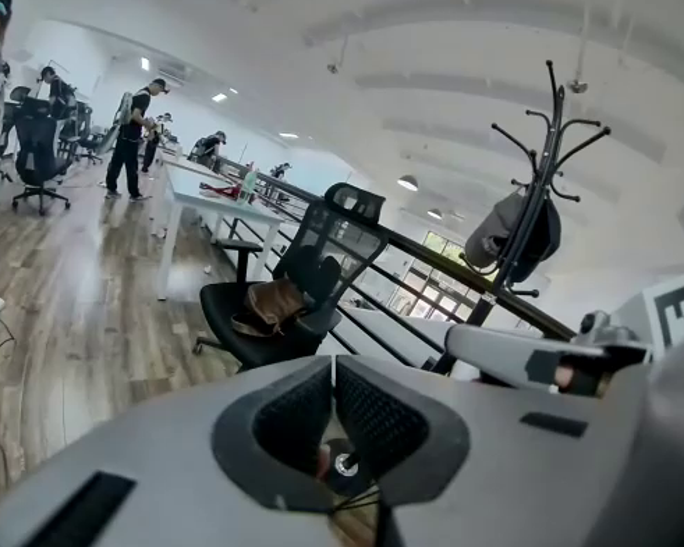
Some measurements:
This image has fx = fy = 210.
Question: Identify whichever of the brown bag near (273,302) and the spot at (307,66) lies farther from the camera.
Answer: the spot at (307,66)

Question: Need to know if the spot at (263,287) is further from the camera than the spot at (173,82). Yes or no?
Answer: no

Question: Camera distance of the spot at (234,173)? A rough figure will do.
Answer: about 3.1 meters

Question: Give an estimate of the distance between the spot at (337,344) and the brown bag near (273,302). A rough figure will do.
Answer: about 0.6 meters

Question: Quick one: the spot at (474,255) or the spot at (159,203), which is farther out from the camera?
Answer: the spot at (159,203)

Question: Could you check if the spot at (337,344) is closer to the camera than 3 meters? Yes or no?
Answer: yes

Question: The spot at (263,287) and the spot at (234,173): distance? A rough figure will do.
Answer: about 3.2 meters

